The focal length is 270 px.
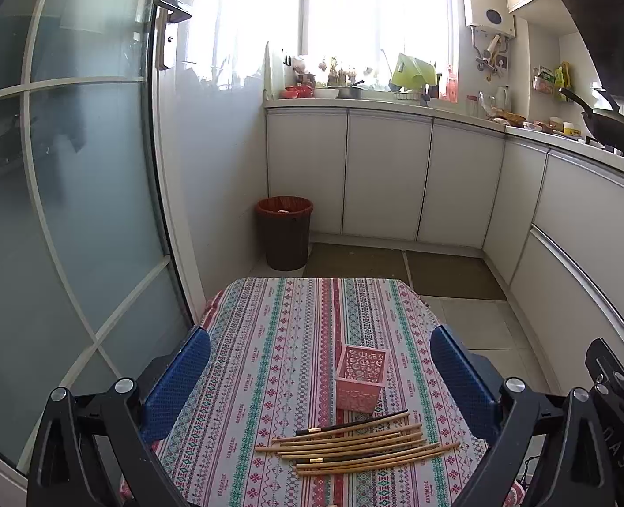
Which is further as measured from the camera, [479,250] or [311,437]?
[479,250]

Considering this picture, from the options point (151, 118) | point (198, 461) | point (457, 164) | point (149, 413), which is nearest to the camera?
point (149, 413)

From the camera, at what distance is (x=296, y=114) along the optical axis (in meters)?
1.200

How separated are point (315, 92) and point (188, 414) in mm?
1516

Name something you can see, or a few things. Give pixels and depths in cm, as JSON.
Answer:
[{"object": "tabletop", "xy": [277, 362], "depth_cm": 52.9}, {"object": "pink openwork holder", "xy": [362, 382], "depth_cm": 37.1}, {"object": "red waste bin", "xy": [284, 231], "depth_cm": 120.3}]

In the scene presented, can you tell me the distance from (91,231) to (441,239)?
149.2 centimetres

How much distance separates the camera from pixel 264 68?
1.092m

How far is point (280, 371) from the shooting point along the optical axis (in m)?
0.509

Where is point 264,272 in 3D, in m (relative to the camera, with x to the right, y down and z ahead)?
(-0.229, 0.093, 1.301)

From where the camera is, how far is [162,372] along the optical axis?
81mm

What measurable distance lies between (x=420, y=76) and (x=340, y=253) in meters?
1.115

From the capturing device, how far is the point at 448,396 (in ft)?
1.405

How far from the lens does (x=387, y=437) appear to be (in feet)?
1.216

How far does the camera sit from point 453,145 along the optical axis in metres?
1.116

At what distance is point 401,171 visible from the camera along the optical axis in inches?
48.88

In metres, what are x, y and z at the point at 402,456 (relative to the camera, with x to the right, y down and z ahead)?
(0.144, 0.331, 0.335)

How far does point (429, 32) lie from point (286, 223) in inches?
64.99

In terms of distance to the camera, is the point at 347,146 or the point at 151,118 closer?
the point at 151,118
